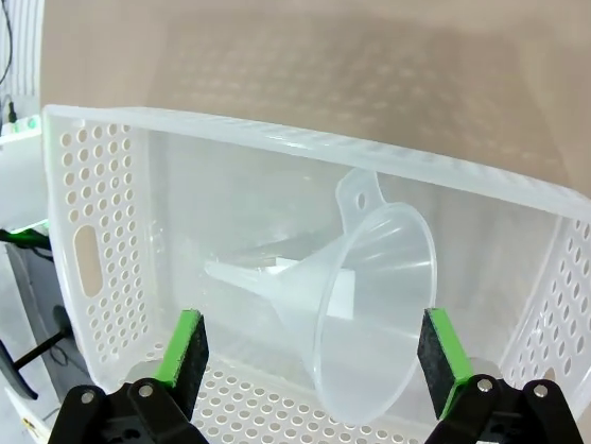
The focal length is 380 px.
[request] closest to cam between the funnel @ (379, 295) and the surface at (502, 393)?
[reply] surface at (502, 393)
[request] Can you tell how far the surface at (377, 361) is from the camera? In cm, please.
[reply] 23.4
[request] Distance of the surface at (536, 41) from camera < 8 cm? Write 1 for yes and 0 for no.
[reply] 0
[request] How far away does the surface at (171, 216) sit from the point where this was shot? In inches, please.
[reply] 10.3
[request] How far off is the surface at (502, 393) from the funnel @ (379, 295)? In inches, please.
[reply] 5.3
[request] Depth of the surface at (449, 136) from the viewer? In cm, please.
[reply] 17.4
